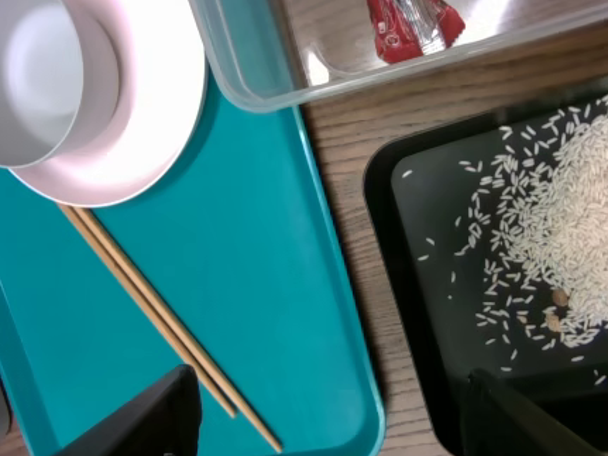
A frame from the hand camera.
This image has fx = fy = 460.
Pixel x=140, y=278 and pixel x=380, y=267 differ in depth, and the closer of them is pixel x=380, y=267.
Going straight from pixel x=313, y=291 to pixel x=536, y=144 covers 6.4 inches.
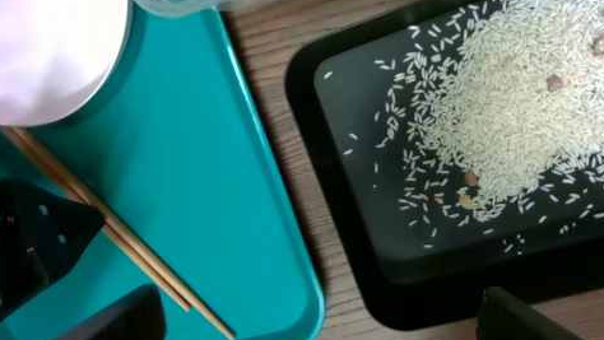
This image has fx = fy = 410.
Going straight from pixel x=432, y=155 to pixel x=493, y=74 covers 2.4 inches.
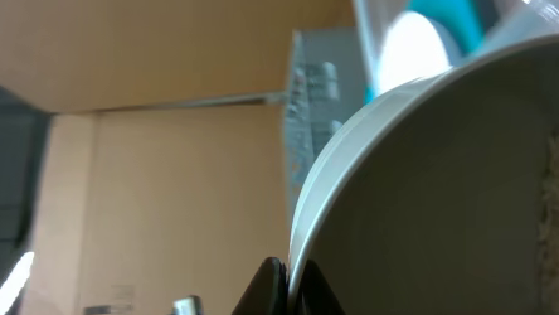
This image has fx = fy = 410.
Going straight from pixel x=407, y=308 to pixel x=184, y=131 covers 37.6 inches.
